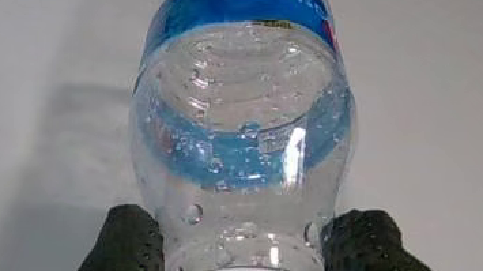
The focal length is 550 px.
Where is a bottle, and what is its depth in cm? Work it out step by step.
Pixel: (244, 105)
Endpoints: (135, 165), (344, 165)
Span in the image = 344 − 135 = 209 px
Real span ≈ 4.4 cm
Depth = focal length × real span ÷ span in the image = 550 × 4.4 ÷ 209 = 11.6 cm
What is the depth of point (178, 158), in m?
0.105
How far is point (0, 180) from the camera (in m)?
0.178
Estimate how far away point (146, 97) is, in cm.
11.8
